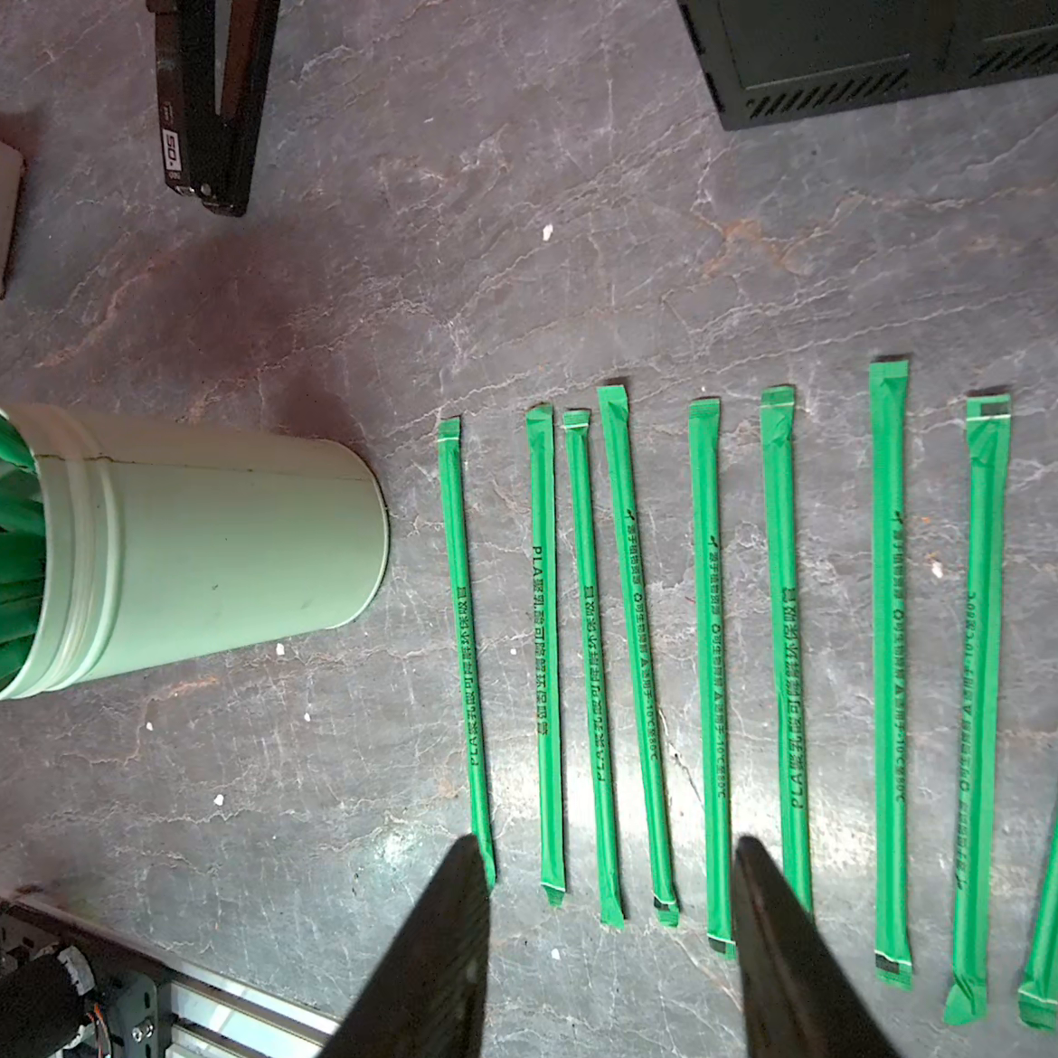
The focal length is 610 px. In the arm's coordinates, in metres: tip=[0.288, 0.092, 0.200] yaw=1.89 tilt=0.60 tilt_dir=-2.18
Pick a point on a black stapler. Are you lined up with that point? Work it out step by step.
Black stapler: at (211, 126)
Where the gripper would land if lowered straight down: (779, 657)
Gap right in the picture: about -0.321 m
Gap up in the picture: about 0.272 m
Picture right, in the arm's axes = (cos(yaw), sin(yaw)) = (cos(1.89), sin(1.89)) = (-0.314, 0.949)
Picture up, in the arm's axes = (-sin(yaw), cos(yaw)) = (-0.949, -0.314)
Move = gap right * picture right + gap up * picture up = -0.321 * (-0.314, 0.949) + 0.272 * (-0.949, -0.314) = (-0.157, -0.390) m
Target = tip + move = (0.288, 0.092) + (-0.157, -0.390) = (0.131, -0.298) m
Length of the move = sqrt((-0.157)^2 + (-0.390)^2) = 0.420 m
Lined up (within 0.02 m)? 0.420 >= 0.02, so no
